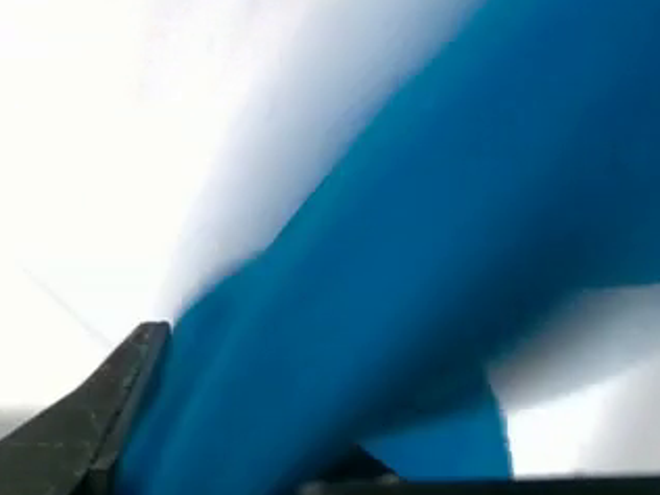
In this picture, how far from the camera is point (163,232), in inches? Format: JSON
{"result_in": 19.3}
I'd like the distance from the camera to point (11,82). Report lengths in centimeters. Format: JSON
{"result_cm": 55.9}
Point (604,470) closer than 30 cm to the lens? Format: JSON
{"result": false}
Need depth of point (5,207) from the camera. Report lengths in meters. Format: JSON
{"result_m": 0.550}
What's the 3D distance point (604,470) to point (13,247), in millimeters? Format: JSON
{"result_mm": 389}
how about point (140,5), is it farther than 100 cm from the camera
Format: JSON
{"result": false}
